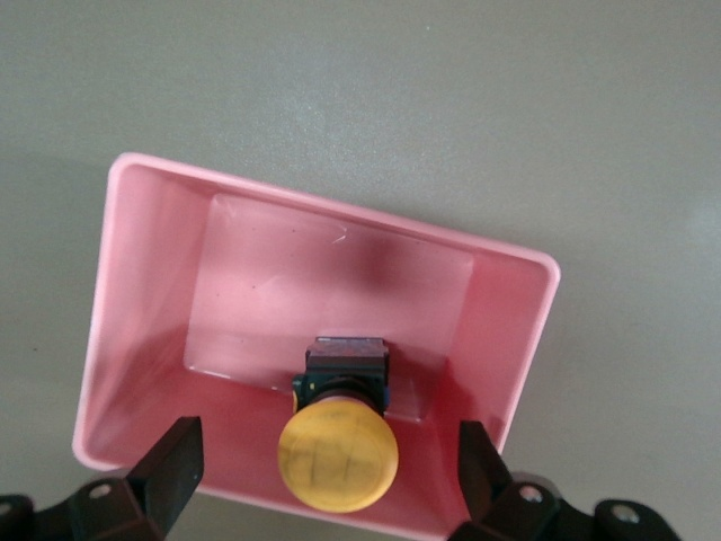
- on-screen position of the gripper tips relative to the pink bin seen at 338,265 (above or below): below
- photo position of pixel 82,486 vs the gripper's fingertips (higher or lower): lower
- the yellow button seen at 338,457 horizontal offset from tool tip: right: 3mm
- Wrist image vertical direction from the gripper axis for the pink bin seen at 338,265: up
